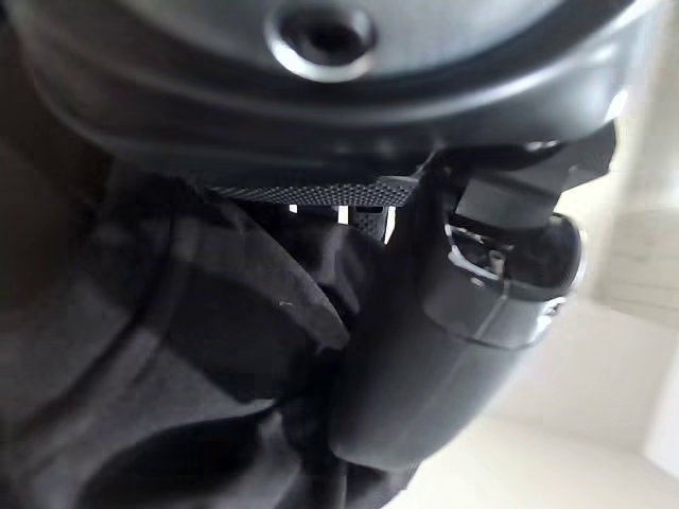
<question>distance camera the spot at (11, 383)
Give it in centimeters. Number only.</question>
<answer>8.4</answer>
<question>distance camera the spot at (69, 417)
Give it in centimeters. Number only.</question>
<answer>8.8</answer>
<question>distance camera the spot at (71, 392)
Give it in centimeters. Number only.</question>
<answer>8.9</answer>
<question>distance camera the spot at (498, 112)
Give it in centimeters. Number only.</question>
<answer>5.2</answer>
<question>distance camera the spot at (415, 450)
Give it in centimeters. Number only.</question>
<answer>9.1</answer>
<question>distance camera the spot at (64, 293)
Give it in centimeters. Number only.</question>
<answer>9.7</answer>
